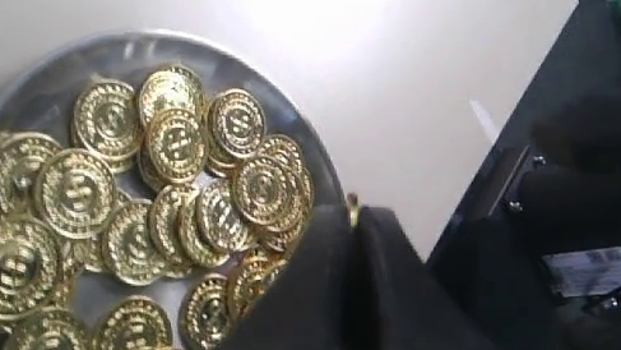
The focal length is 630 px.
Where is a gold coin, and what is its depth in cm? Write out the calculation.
Position in the image: (75, 188)
Endpoints: (46, 163), (106, 223)
Apparent span = √((106 − 46)² + (223 − 163)²) = 85 px
Actual span ≈ 3.3 cm
Depth = focal length × actual span ÷ apparent span = 630 × 3.3 ÷ 85 = 24.5 cm
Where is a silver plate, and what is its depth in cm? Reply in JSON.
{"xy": [38, 100], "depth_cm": 24.9}
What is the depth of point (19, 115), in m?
0.242
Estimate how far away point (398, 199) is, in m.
0.415
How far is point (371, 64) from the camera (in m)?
0.438
